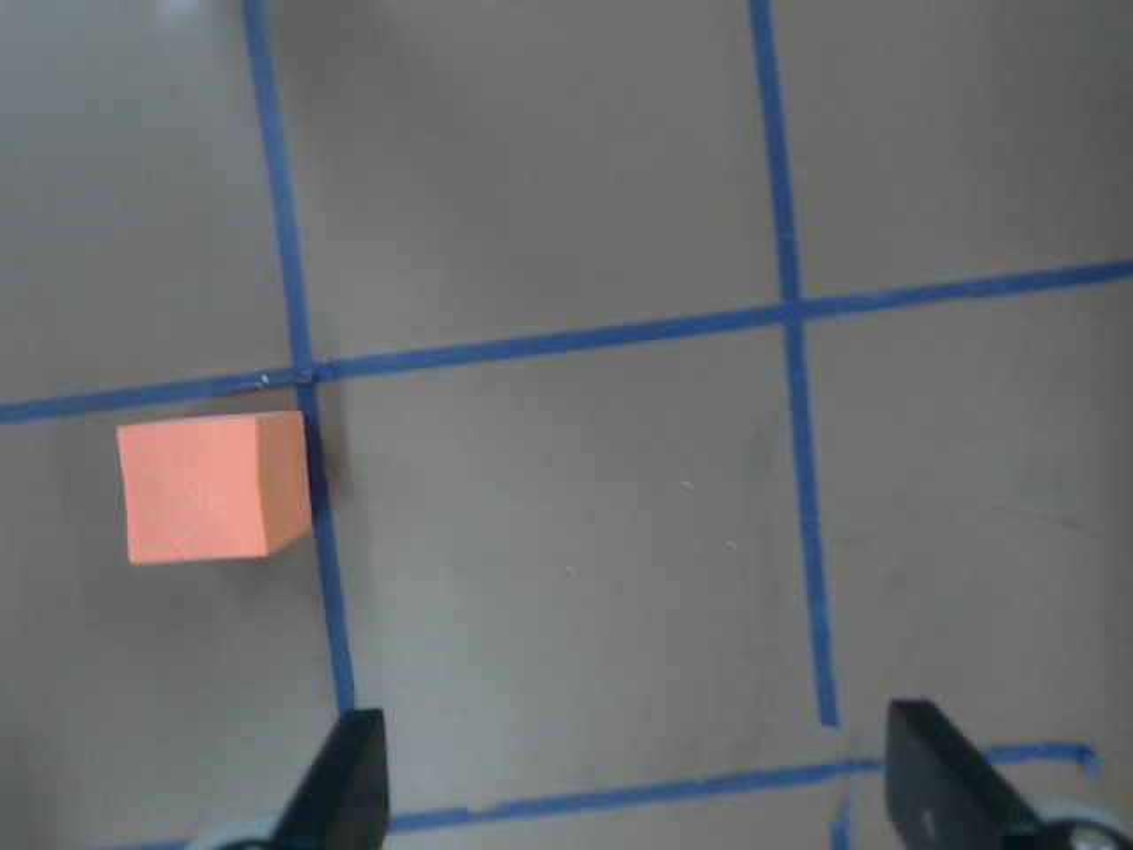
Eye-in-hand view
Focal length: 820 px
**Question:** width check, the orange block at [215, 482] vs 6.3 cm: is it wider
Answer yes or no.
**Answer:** Yes

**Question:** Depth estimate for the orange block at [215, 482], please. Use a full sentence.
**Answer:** Looking through the camera, the orange block at [215, 482] is about 34.8 cm away.

